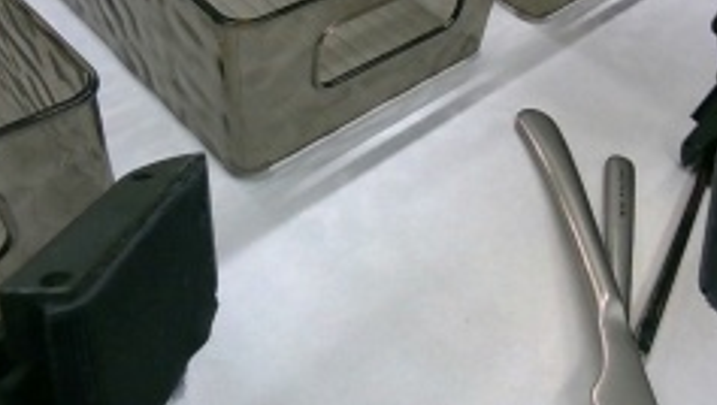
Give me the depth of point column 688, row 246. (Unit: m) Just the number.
0.260
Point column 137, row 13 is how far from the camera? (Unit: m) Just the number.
0.258
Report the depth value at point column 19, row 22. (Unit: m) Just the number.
0.210
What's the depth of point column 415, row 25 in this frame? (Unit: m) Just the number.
0.324
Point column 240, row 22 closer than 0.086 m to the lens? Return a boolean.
False
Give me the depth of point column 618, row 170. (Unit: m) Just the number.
0.280
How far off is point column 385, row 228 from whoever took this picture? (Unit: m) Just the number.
0.255
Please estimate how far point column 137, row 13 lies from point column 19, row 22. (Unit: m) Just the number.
0.055
